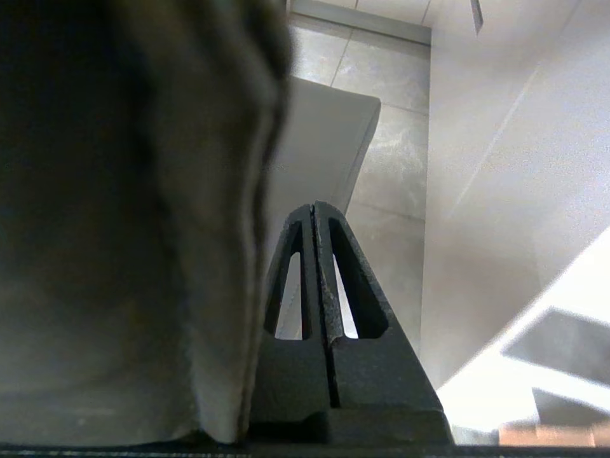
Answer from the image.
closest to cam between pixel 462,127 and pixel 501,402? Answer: It looks like pixel 501,402 is nearer.
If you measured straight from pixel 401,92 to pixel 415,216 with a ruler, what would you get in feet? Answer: The distance is about 2.2 feet.
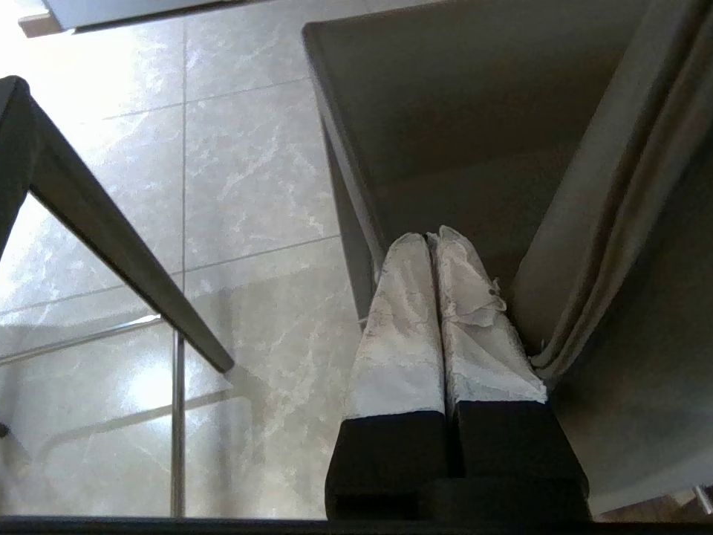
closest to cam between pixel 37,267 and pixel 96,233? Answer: It looks like pixel 96,233 is nearer.
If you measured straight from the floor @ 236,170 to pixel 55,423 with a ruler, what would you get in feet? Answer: The distance is about 2.1 feet.
